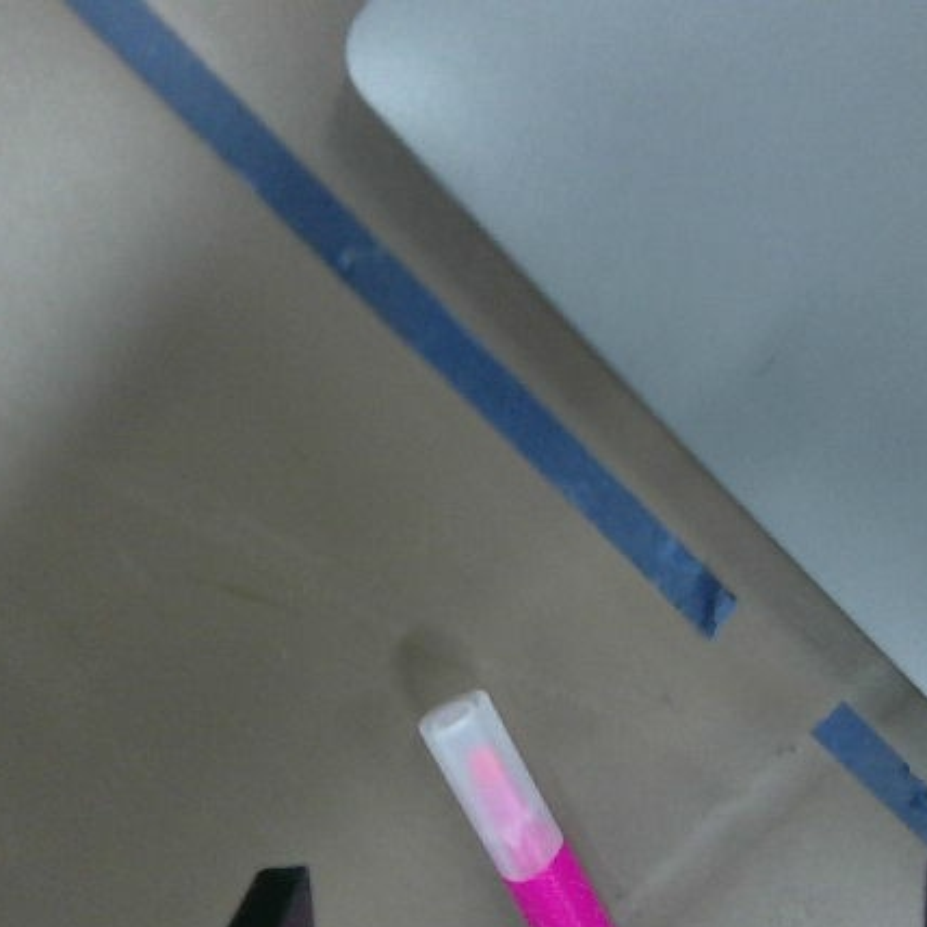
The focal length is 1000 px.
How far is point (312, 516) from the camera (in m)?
0.198
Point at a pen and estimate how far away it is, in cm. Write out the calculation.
Position in the image: (542, 876)
Opposite edges: (512, 896), (577, 860)
Apparent size = sqrt((577 - 512)^2 + (896 - 860)^2) = 74 px
Physical size: about 1.5 cm
Depth = focal length * physical size / apparent size = 1000 * 1.5 / 74 = 20.3 cm
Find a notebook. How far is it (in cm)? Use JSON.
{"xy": [921, 328], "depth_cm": 19.0}
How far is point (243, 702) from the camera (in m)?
0.205
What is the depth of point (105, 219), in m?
0.184
